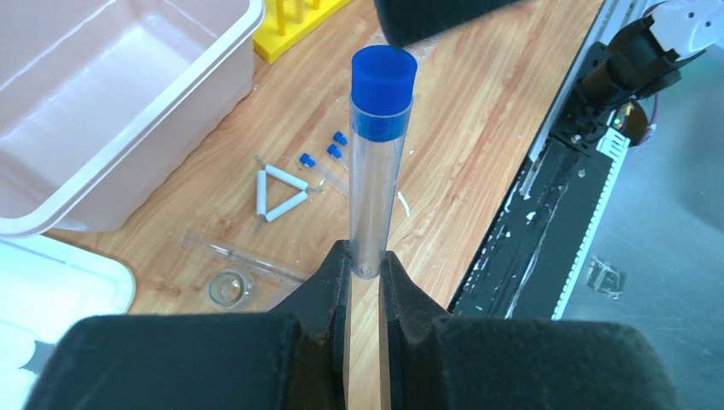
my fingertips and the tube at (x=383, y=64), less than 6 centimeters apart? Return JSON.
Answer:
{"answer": false}
